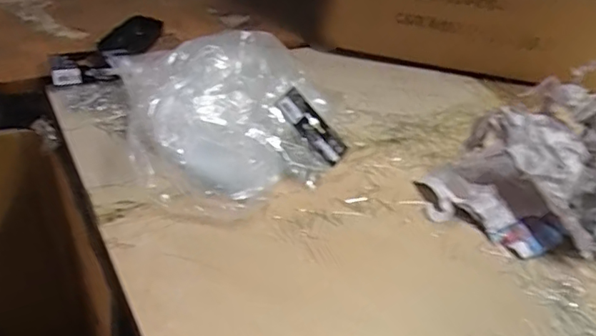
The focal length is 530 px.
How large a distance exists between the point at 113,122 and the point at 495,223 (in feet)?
1.42

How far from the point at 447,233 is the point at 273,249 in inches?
7.30

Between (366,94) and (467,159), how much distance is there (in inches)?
6.98

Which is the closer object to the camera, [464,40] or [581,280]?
[581,280]

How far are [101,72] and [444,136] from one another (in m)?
0.44

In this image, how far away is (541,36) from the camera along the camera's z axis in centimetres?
77.9

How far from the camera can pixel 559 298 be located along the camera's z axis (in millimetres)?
504

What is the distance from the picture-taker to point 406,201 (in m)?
0.58

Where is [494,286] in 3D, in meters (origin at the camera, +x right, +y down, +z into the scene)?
(0.182, 0.110, 0.507)

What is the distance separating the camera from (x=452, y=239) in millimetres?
546

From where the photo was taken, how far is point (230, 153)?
57.4 centimetres

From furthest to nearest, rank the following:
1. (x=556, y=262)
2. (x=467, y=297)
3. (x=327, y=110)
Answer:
1. (x=327, y=110)
2. (x=556, y=262)
3. (x=467, y=297)

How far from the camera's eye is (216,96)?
23.69 inches

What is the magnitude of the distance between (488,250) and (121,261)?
35.7 cm

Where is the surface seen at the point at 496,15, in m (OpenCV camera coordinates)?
(0.268, -0.208, 0.753)

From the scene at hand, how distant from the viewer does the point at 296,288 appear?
466 mm

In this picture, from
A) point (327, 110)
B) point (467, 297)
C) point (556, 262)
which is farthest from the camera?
point (327, 110)

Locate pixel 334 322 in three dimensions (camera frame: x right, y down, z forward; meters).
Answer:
(0.030, 0.130, 0.444)

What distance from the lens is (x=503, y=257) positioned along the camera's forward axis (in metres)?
0.54

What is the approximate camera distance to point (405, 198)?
585 mm

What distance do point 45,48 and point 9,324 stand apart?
47.9 centimetres

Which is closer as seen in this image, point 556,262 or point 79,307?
point 556,262

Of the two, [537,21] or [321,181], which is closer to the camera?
[321,181]
